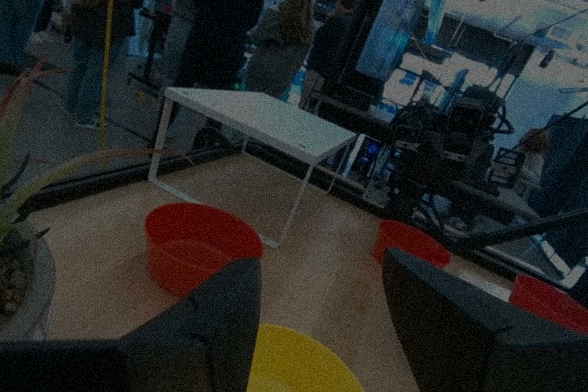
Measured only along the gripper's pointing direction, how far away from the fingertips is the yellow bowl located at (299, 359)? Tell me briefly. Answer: 11.1 cm ahead.
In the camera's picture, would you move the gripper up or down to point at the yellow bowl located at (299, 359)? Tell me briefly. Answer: Down, in the image.
